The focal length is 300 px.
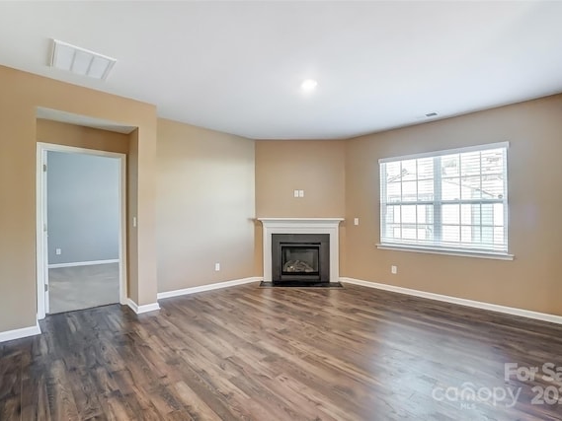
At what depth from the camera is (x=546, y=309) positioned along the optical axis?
3.33 m

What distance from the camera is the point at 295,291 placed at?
4.80 m

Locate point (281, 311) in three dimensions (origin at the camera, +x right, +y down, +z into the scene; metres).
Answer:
(0.00, 1.26, 3.82)

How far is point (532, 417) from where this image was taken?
70.6 inches

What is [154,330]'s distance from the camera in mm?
3216

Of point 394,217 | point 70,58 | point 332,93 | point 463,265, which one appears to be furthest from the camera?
point 394,217

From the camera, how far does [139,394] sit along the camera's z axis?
2.09 m

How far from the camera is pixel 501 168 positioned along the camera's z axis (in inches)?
145

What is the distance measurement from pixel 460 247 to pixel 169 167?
13.8 feet

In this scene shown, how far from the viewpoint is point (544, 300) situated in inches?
132

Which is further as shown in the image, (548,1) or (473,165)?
(473,165)

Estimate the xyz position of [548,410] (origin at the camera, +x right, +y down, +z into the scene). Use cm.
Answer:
(168, 126, 185)

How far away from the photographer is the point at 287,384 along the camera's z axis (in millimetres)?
2180

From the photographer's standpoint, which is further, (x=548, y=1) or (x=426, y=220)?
(x=426, y=220)

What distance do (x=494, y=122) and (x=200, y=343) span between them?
13.9ft

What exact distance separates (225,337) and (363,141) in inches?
150

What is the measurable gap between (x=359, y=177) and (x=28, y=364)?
471cm

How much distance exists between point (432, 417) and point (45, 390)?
8.42 ft

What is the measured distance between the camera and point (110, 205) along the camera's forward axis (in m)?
7.67

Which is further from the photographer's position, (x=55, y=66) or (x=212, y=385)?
(x=55, y=66)

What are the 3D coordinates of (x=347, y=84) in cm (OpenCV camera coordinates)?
(68, -130, 310)

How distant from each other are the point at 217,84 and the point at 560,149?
3775mm

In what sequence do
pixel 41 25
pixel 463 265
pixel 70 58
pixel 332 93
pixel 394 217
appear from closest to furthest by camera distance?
pixel 41 25 → pixel 70 58 → pixel 332 93 → pixel 463 265 → pixel 394 217
